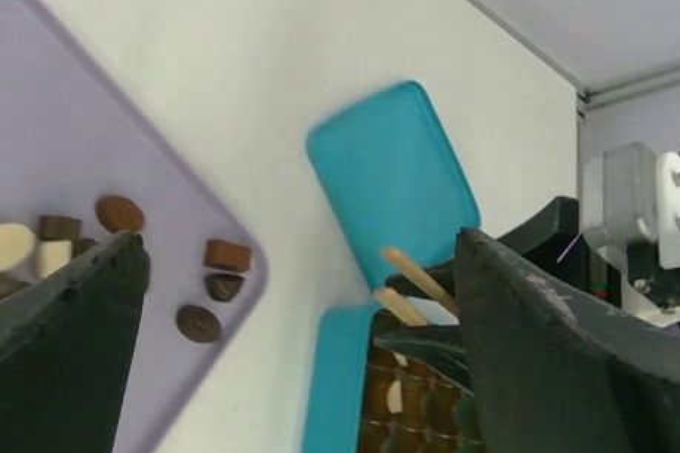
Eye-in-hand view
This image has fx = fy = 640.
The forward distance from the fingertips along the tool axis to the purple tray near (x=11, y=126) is 8.2 in.
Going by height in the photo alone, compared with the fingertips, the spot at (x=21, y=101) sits higher.
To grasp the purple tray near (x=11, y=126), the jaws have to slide left.
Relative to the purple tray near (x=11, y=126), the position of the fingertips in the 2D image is lower.
